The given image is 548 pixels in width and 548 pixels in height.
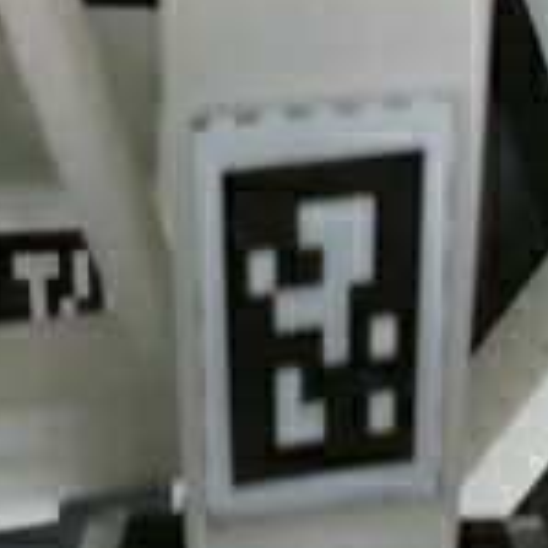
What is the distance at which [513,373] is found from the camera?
22.1cm

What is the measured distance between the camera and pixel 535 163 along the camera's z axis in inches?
8.67

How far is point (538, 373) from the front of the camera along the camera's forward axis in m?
0.215

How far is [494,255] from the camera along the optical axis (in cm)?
22.6

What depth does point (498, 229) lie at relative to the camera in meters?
0.224

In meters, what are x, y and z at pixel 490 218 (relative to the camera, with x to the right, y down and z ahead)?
(0.083, -0.012, 0.222)

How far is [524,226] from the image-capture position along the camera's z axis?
0.225m

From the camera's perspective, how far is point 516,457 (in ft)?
0.714

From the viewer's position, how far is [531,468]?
219mm

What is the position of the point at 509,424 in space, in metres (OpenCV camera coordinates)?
(0.086, 0.031, 0.214)

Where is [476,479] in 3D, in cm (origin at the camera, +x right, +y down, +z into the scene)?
(7.5, 4.3, 21.8)

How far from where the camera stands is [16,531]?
0.729 ft
